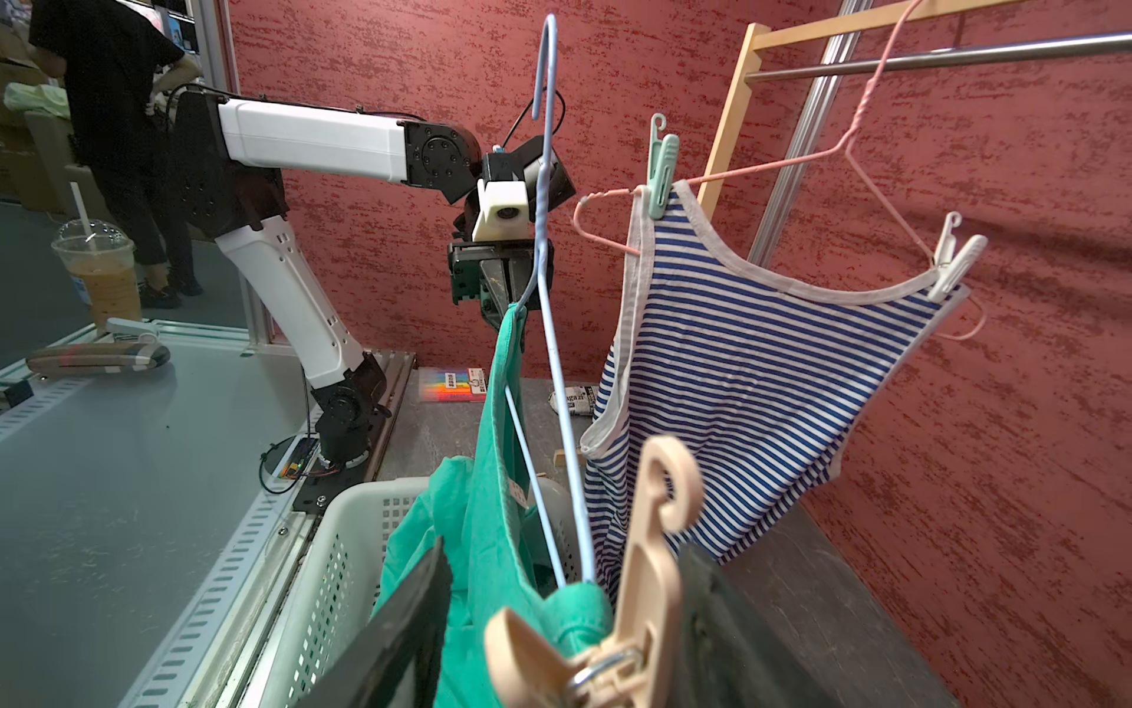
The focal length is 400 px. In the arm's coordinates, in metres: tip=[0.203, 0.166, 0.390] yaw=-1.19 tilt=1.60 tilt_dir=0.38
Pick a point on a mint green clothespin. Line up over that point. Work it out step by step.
Mint green clothespin: at (661, 178)
Where the gripper would land: (556, 589)
Offset right in the picture ~ 0.062 m
Offset up in the picture ~ 0.269 m
Picture right, in the arm's axes = (cos(yaw), sin(yaw)) = (cos(-1.19), sin(-1.19)) = (0.372, -0.928)
Picture up, in the arm's axes = (-sin(yaw), cos(yaw)) = (0.928, 0.372)
Move = offset right * picture right + offset up * picture up = 0.062 * (0.372, -0.928) + 0.269 * (0.928, 0.372) = (0.273, 0.043) m
New position = tip + move = (0.203, 0.166) + (0.273, 0.043) = (0.476, 0.209) m
Distance to move = sqrt(0.273**2 + 0.043**2) = 0.276 m
Lined up already (within 0.02 m)? 0.276 >= 0.02, so no
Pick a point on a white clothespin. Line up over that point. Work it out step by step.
White clothespin: at (956, 264)
Where the gripper would land: (556, 589)
Offset right in the picture ~ 0.333 m
Offset up in the picture ~ 0.275 m
Picture right, in the arm's axes = (cos(yaw), sin(yaw)) = (cos(-1.19), sin(-1.19)) = (0.372, -0.928)
Picture up, in the arm's axes = (-sin(yaw), cos(yaw)) = (0.928, 0.372)
Move = offset right * picture right + offset up * picture up = 0.333 * (0.372, -0.928) + 0.275 * (0.928, 0.372) = (0.379, -0.207) m
New position = tip + move = (0.203, 0.166) + (0.379, -0.207) = (0.582, -0.041) m
Distance to move = sqrt(0.379**2 + (-0.207)**2) = 0.432 m
Lined up already (within 0.02 m)? 0.432 >= 0.02, so no
